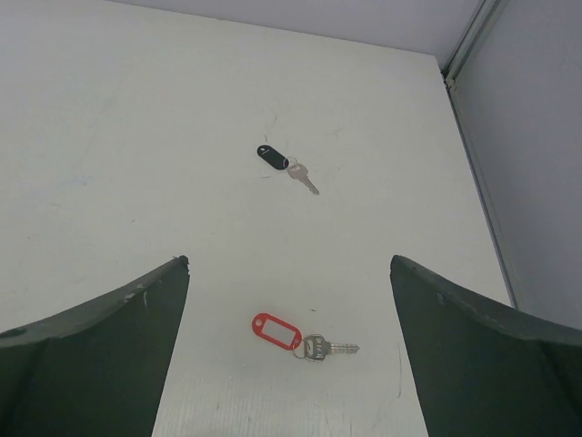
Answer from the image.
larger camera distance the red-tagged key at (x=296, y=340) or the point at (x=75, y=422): the red-tagged key at (x=296, y=340)
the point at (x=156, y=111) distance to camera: 47.3 centimetres
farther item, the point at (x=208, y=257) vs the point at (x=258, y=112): the point at (x=258, y=112)
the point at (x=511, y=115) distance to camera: 50.4 centimetres
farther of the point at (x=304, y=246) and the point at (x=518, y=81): the point at (x=518, y=81)
